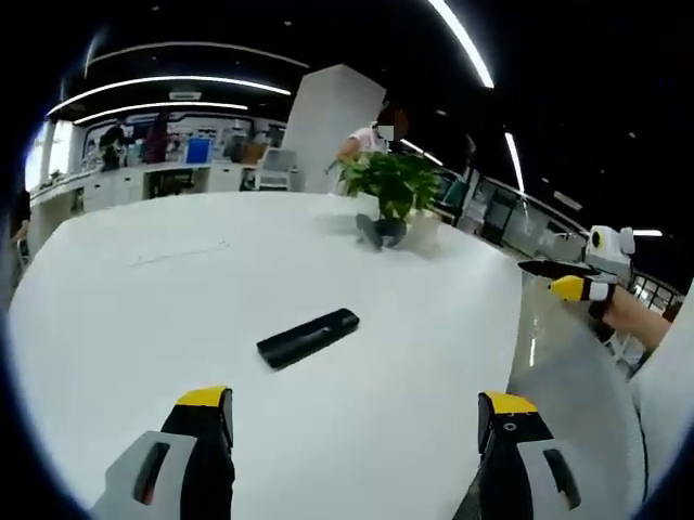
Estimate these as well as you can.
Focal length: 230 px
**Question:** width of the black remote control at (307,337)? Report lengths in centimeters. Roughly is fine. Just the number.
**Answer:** 4

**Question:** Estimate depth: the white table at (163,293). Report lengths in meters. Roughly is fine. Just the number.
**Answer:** 0.26

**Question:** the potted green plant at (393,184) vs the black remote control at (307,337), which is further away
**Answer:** potted green plant

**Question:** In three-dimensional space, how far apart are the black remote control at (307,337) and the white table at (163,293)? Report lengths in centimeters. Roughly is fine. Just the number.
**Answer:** 25

